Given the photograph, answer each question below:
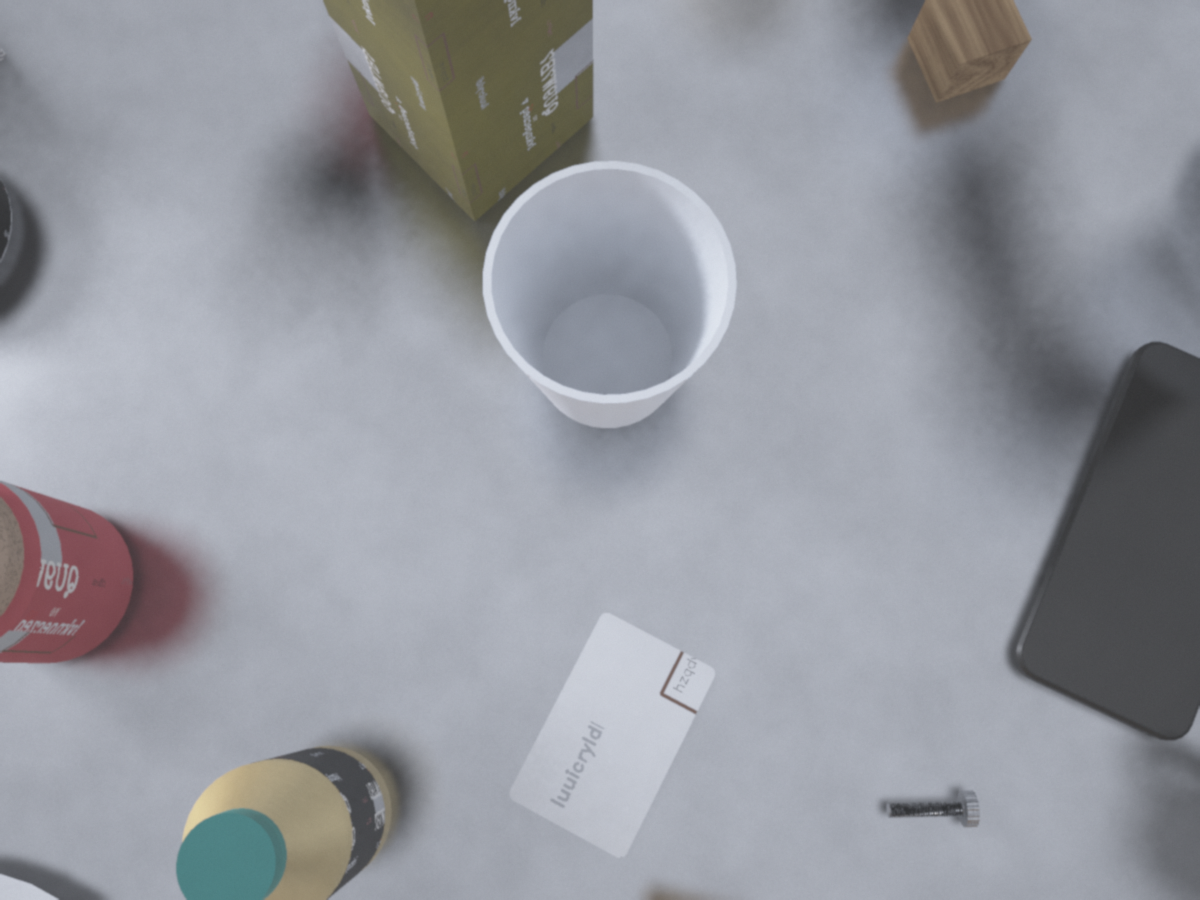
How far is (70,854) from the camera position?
47.6 cm

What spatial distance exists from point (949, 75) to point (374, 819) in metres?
0.396

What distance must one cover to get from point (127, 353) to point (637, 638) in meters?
0.257

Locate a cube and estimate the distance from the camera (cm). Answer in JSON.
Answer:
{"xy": [967, 43], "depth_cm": 50.7}

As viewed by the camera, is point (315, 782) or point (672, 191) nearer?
point (315, 782)

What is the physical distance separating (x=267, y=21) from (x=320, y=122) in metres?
0.058

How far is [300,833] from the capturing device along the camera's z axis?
375 mm

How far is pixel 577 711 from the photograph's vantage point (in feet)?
1.597

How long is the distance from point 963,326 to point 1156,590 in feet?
0.451

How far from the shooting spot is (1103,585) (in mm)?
489

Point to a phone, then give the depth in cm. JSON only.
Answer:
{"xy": [1129, 560], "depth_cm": 49.1}

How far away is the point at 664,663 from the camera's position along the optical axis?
1.609 feet

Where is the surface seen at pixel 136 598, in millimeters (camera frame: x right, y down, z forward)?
(-197, 63, 496)

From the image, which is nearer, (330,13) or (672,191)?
(672,191)

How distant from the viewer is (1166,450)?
19.70 inches

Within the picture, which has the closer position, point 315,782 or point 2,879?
point 315,782

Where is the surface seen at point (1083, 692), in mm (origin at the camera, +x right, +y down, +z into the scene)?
(199, 100, 481)

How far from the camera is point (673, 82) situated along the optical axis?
541 millimetres

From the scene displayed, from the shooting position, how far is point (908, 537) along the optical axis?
501 mm
